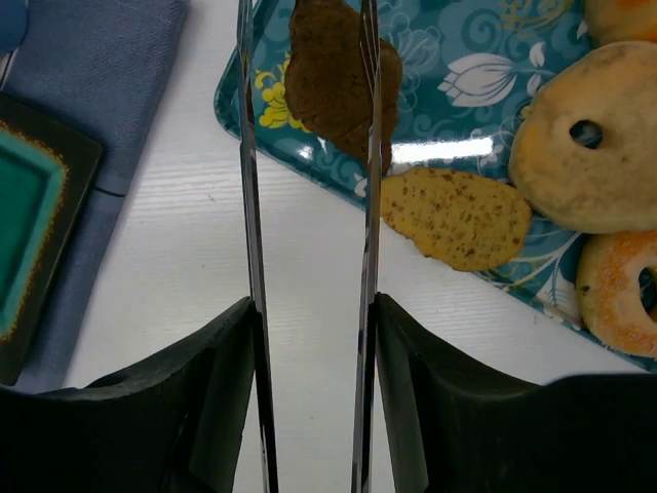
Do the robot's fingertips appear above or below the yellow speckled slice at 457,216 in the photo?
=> The robot's fingertips appear below the yellow speckled slice at 457,216 in the photo.
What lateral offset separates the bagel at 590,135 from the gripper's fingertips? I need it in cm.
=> About 17.1 centimeters to the right.
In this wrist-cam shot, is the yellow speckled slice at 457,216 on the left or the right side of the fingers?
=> Looks like right.
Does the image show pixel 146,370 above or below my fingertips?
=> In the image, pixel 146,370 is below the fingertips.
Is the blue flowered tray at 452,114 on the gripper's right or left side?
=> Right, that's it.
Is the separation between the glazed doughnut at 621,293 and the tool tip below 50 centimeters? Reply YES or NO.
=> YES
